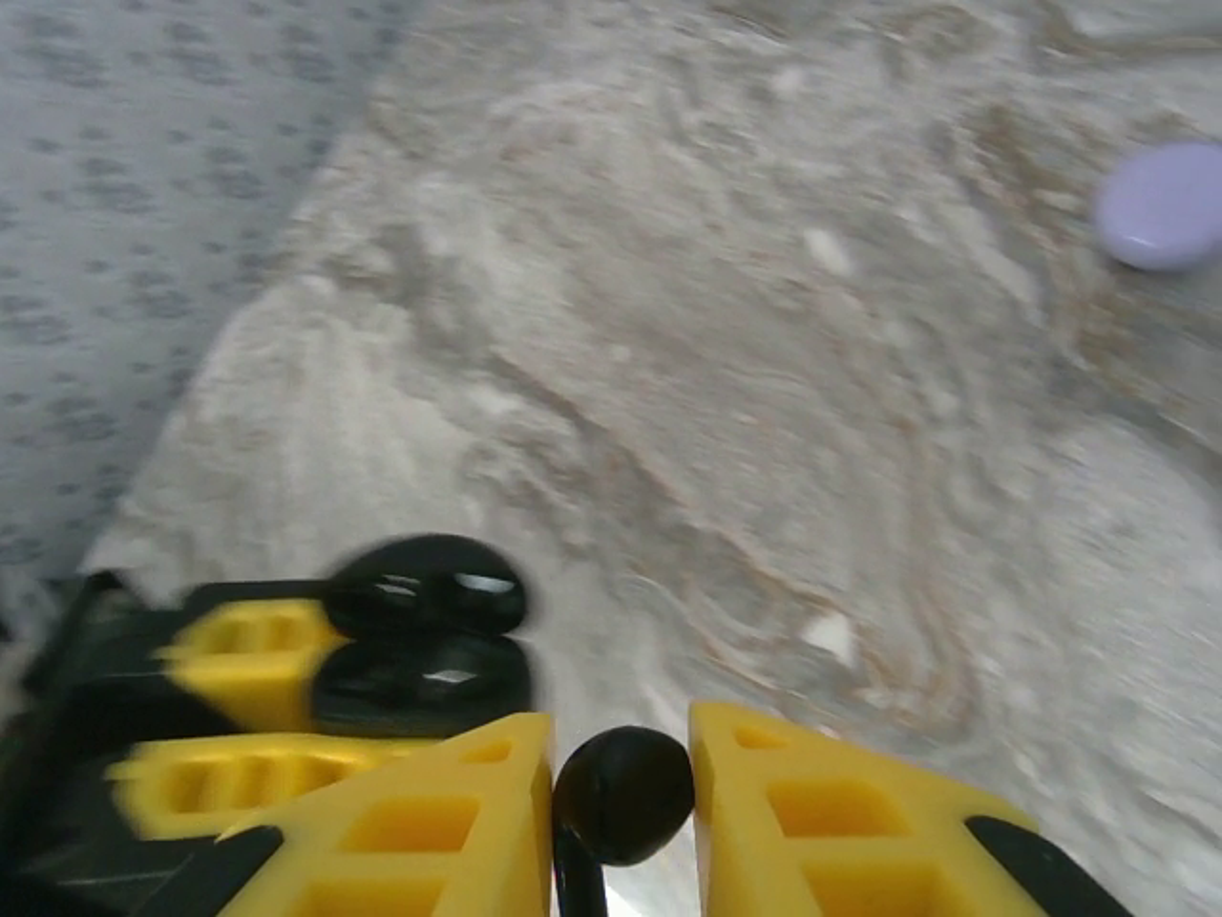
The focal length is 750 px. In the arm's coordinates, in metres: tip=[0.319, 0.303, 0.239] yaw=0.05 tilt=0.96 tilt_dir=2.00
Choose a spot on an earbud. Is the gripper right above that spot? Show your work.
Earbud: at (625, 788)
Where the gripper would land: (621, 741)
Error right in the picture ≈ 0.004 m
Error up in the picture ≈ -0.006 m
Picture right, in the arm's axes = (cos(yaw), sin(yaw)) = (cos(0.05), sin(0.05)) = (0.999, 0.050)
Picture up, in the arm's axes = (-sin(yaw), cos(yaw)) = (-0.050, 0.999)
Move = error right * picture right + error up * picture up = 0.004 * (0.999, 0.050) + (-0.006) * (-0.050, 0.999) = (0.004, -0.006) m
Goal = tip + move = (0.319, 0.303) + (0.004, -0.006) = (0.323, 0.297) m
Distance to move = sqrt(0.004^2 + (-0.006)^2) = 0.007 m
Lined up (within 0.02 m)? 0.007 < 0.02, so yes
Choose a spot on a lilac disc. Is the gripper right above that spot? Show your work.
Lilac disc: at (1159, 201)
Where the gripper would land: (621, 741)
Error right in the picture ≈ 0.127 m
Error up in the picture ≈ 0.189 m
Picture right, in the arm's axes = (cos(yaw), sin(yaw)) = (cos(0.05), sin(0.05)) = (0.999, 0.050)
Picture up, in the arm's axes = (-sin(yaw), cos(yaw)) = (-0.050, 0.999)
Move = error right * picture right + error up * picture up = 0.127 * (0.999, 0.050) + 0.189 * (-0.050, 0.999) = (0.117, 0.195) m
Goal = tip + move = (0.319, 0.303) + (0.117, 0.195) = (0.436, 0.498) m
Distance to move = sqrt(0.117^2 + 0.195^2) = 0.227 m
Lined up (within 0.02 m)? 0.227 >= 0.02, so no
